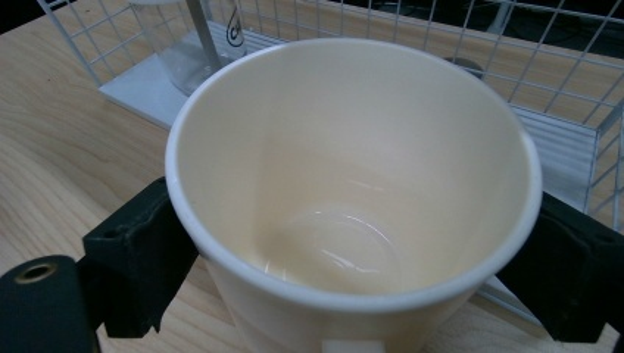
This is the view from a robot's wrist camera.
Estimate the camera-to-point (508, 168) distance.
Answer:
About 77 mm.
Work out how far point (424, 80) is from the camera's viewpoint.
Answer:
I'd estimate 96 mm.
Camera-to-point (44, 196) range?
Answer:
246 mm or so.
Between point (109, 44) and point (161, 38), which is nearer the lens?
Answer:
It looks like point (161, 38) is nearer.
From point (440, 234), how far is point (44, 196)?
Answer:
Roughly 286 mm.
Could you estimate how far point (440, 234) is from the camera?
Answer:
About 106 mm from the camera.
